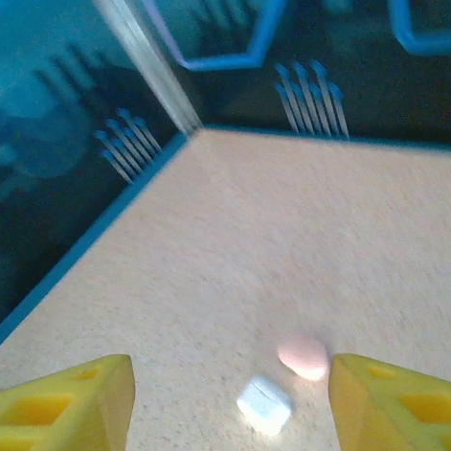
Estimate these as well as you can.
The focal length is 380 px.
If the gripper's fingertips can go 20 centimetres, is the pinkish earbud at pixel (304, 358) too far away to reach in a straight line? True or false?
true

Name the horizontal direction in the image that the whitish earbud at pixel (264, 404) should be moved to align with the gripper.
left

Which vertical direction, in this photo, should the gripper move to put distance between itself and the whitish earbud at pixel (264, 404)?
up

